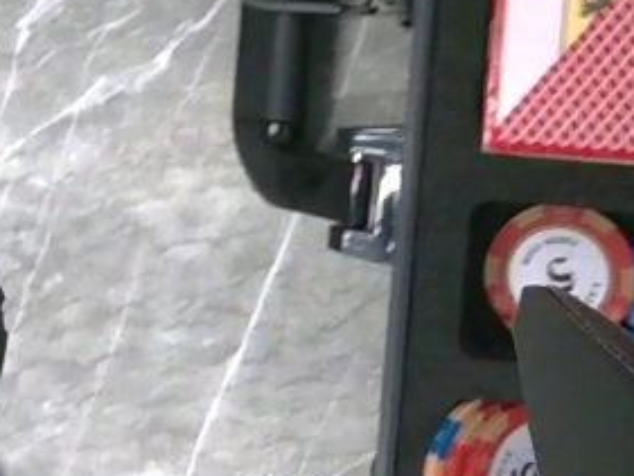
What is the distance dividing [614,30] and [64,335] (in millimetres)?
201

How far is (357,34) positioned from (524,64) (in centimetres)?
7.8

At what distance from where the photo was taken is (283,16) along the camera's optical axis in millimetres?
282

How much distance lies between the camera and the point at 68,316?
1.078 feet

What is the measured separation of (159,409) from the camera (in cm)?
32.8

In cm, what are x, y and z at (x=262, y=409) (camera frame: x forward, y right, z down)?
(32.2, -1.8, 5.5)

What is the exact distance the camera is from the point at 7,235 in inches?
12.94

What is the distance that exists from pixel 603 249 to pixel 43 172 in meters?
0.180

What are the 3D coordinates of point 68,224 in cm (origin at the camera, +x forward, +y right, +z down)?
(32.5, -8.3, -0.5)

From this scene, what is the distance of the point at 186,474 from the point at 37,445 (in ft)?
0.174

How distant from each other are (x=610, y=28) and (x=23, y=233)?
0.199 meters

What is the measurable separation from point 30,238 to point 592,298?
0.596ft

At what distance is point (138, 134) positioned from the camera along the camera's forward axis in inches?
12.49

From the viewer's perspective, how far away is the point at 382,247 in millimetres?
259

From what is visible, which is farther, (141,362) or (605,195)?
(141,362)

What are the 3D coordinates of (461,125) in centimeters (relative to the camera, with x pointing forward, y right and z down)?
(24.8, 3.6, -2.9)

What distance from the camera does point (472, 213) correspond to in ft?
0.825

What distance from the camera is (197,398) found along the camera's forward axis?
32.5 cm

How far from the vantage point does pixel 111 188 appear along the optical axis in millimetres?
321
